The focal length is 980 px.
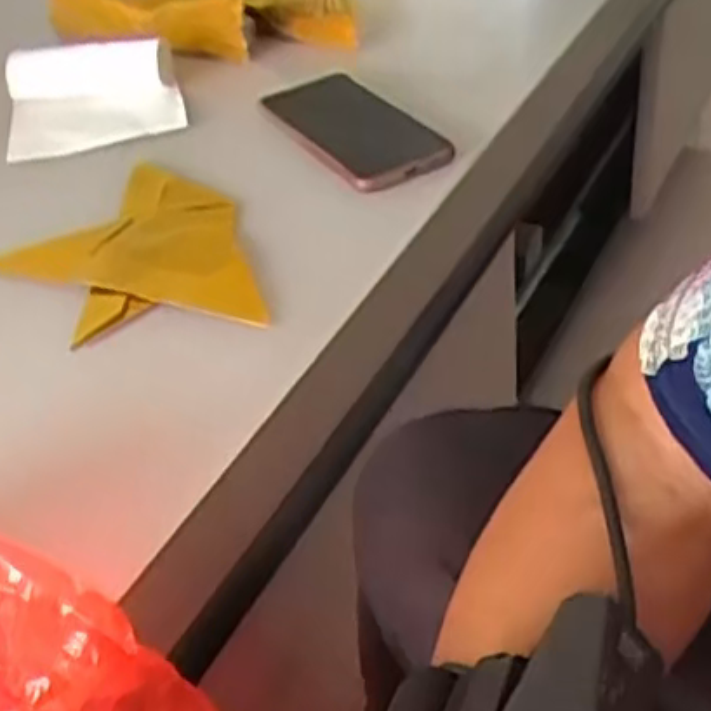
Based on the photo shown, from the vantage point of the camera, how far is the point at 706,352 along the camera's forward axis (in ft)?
1.023

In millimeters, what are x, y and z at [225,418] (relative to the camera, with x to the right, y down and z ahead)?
(-76, 37, 572)

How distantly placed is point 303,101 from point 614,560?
1.841 ft

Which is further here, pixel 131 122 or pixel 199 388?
pixel 131 122

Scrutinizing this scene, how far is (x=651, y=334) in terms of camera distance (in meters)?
0.340

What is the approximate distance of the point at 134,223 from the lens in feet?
2.193

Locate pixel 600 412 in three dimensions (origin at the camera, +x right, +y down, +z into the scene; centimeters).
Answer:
(9.0, 2.1, 36.1)

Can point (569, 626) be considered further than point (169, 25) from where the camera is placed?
No

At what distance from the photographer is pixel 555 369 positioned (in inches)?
61.02

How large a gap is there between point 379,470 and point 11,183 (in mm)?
444

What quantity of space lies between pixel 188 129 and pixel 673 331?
1.698ft

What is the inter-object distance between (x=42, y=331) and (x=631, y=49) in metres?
0.899

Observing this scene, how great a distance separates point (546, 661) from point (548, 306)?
3.798ft

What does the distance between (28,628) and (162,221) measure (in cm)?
32.6

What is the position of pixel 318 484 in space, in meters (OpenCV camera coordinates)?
(-0.021, 0.074, 0.566)

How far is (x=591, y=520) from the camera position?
0.320 meters

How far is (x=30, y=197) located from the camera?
0.720 m

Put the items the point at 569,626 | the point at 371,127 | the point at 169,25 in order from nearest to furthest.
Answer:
the point at 569,626 < the point at 371,127 < the point at 169,25

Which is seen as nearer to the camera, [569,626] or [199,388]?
[569,626]

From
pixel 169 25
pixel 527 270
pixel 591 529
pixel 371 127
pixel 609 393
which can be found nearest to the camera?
pixel 591 529

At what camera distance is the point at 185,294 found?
594 millimetres

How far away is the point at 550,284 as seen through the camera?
4.414ft

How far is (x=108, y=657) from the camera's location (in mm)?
386
